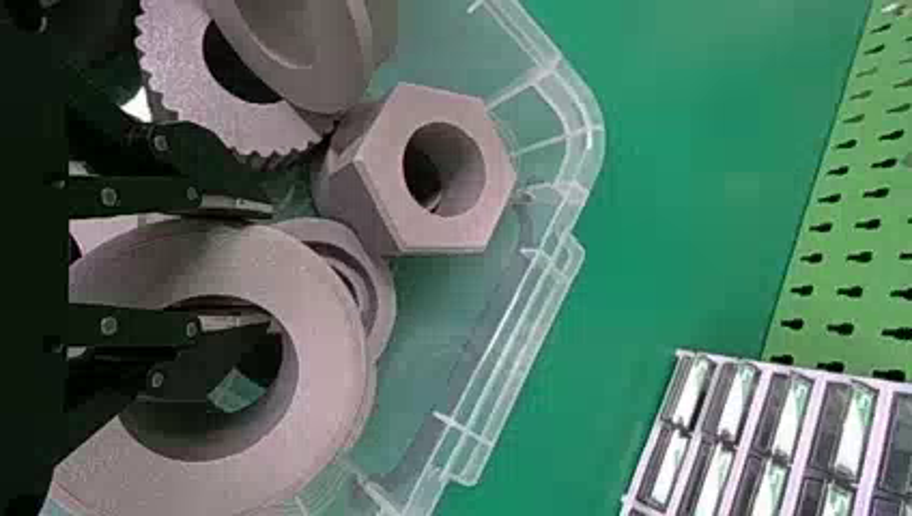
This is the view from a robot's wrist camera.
How wide does the hand have to open to take the hexagonal gray nut @ (390,188)?
A. 3 cm
B. 10 cm
C. 19 cm
D. 6 cm
-> B
Estimate depth: the hexagonal gray nut @ (390,188).
A. 23 cm
B. 47 cm
-> A
How far back from the lens is the gear @ (207,91)?
A. 60 cm
B. 37 cm
C. 23 cm
-> C
What is the true 3D distance from the hexagonal gray nut @ (390,188) to the gear @ (207,91)?
A. 17 cm
B. 26 cm
C. 11 cm
-> C
